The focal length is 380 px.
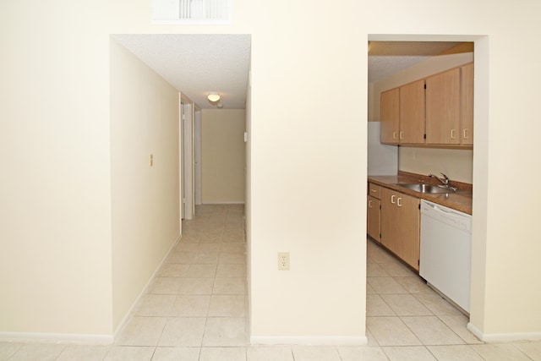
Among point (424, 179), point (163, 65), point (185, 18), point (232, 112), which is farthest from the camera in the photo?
point (232, 112)

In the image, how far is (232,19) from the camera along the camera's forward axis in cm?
244

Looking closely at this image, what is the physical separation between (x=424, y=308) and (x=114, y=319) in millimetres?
2451

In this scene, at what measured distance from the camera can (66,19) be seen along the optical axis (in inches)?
96.0

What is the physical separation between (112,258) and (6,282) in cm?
75

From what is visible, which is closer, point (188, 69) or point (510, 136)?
point (510, 136)

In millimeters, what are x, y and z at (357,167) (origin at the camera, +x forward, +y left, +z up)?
(2547, -587, 86)

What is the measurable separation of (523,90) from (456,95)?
34.7 inches

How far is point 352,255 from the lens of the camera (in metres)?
2.59

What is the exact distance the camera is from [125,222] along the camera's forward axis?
112 inches

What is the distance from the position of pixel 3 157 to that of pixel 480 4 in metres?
3.36

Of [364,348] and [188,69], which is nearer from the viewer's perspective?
[364,348]

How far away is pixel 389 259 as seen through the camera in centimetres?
448

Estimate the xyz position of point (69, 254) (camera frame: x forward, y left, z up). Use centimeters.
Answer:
(255, 136, -51)

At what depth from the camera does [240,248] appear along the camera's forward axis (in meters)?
5.00

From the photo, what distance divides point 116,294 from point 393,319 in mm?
2104

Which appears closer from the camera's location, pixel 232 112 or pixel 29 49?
pixel 29 49

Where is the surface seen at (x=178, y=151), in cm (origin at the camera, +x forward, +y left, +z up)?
(532, 130, 41)

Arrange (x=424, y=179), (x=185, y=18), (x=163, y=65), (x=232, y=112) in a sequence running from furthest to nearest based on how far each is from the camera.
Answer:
(x=232, y=112)
(x=424, y=179)
(x=163, y=65)
(x=185, y=18)

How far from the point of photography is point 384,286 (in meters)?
3.65

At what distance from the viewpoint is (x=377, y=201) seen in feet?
15.8

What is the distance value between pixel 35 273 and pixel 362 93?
2526 mm

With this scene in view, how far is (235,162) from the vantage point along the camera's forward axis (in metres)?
8.66
